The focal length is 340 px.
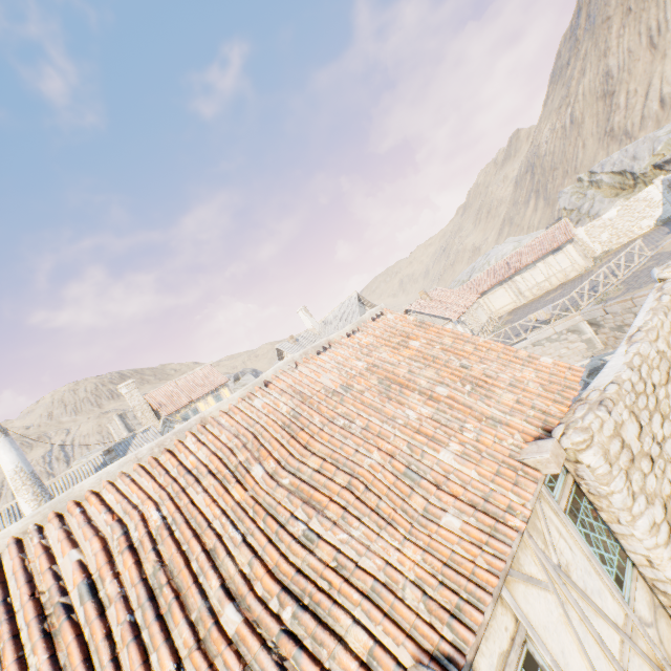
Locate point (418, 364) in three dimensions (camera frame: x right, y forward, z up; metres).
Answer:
(1.54, 6.21, -0.53)

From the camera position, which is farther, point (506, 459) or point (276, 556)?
point (506, 459)

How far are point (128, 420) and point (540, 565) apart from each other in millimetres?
73705

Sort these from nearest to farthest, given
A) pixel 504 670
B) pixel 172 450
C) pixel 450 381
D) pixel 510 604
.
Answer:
pixel 504 670 → pixel 510 604 → pixel 172 450 → pixel 450 381

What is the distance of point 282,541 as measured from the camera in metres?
3.59

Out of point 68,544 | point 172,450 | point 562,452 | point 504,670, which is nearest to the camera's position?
point 504,670

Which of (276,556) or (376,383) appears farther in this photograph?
(376,383)

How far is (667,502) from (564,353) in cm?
1792

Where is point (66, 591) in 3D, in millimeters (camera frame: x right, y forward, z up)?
(-2622, 3271, -2500)

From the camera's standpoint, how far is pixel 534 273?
3042 centimetres

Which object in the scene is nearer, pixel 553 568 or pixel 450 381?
pixel 553 568

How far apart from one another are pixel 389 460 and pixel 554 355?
2013 centimetres

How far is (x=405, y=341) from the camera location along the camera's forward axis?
23.0ft

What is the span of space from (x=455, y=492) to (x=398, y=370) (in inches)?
95.9

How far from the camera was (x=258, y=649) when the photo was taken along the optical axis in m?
2.79

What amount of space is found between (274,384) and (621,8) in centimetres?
8631

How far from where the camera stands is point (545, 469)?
4145 mm

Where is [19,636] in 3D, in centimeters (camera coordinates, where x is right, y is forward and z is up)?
(-281, 298, -268)

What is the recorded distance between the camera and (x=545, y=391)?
5.48 meters

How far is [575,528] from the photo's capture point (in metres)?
4.14

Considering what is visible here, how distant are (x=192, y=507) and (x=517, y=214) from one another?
302ft

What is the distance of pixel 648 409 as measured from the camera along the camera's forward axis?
5031 millimetres

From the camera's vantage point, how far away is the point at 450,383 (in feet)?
18.7
